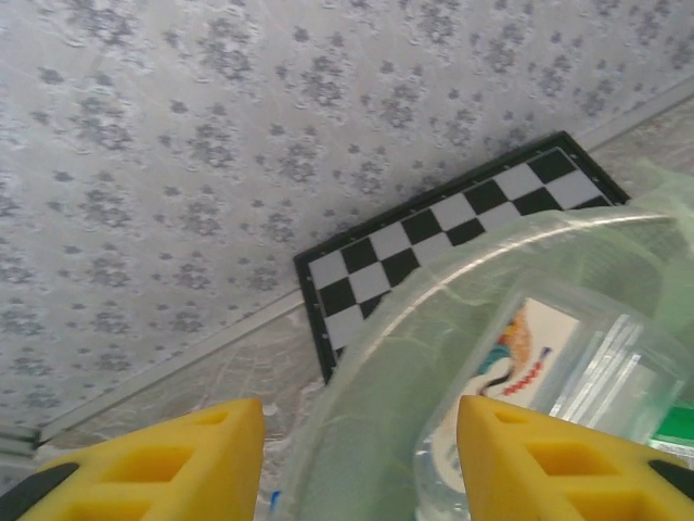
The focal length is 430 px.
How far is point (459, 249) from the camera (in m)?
0.177
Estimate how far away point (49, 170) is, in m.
0.349
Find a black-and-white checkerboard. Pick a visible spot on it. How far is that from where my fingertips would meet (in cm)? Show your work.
Where the fingertips would meet: pixel (358, 421), depth ≈ 9.3 cm
Black-and-white checkerboard: pixel (352, 270), depth ≈ 49.2 cm
Forward = object depth − fingertip depth = 49.2 − 9.3 = 39.9 cm
Right of the fingertips ≈ -0.1 cm
Down from the fingertips ≈ -2.4 cm
Total distance = √(forward² + right² + down²) = √(39.9² + (-0.1)² + (-2.4)²) = 40.0 cm
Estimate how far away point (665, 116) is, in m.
0.504
